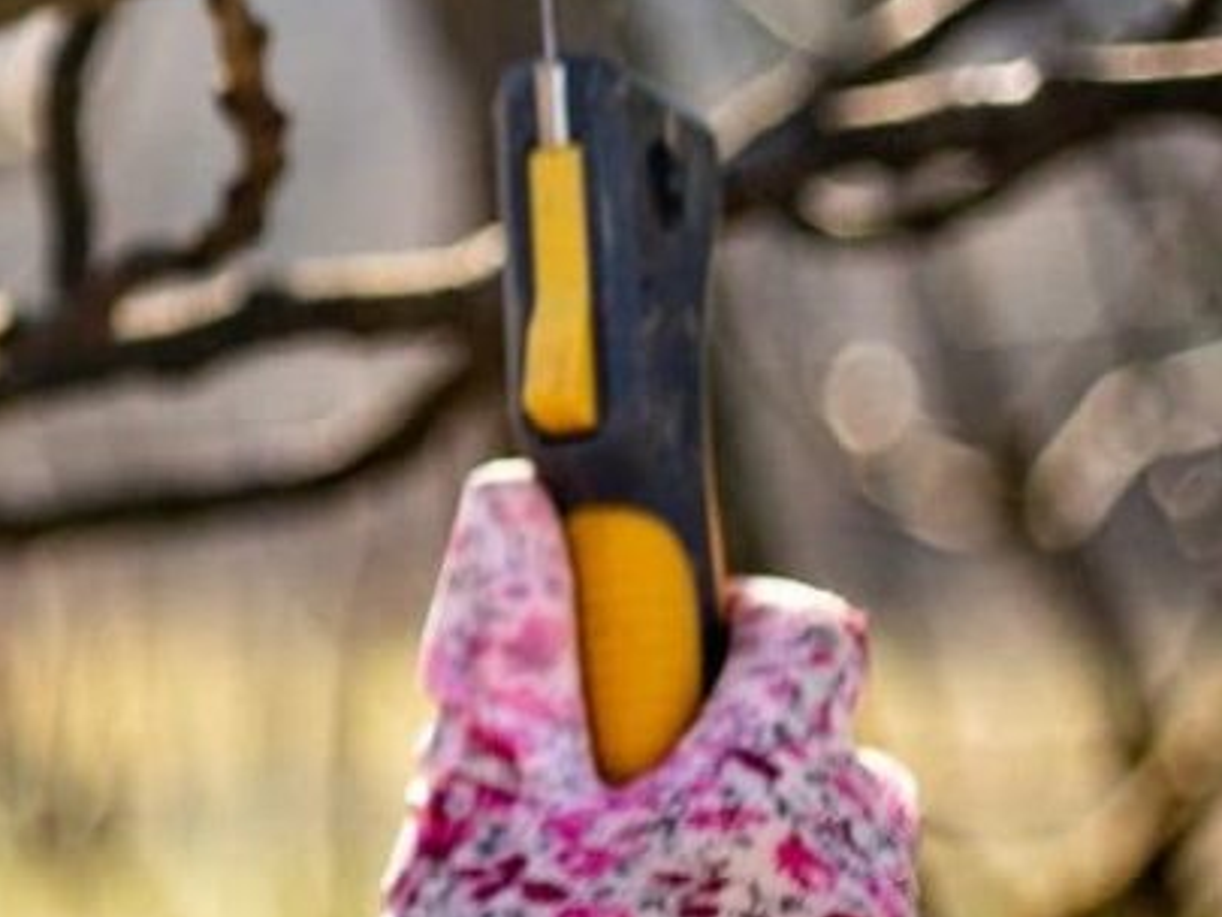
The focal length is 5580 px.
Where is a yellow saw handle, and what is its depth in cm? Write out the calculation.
Position in the image: (617, 378)
Edges: (589, 55), (650, 764)
Size in pixels = √((650 - 589)² + (764 - 55)²) = 712 px
Real size ≈ 12.7 cm
Depth = focal length · real size / size in pixels = 5580 · 12.7 / 712 = 99.5 cm
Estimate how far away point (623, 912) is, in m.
0.946
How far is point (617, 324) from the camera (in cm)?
99.2
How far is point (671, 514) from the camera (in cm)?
99.0
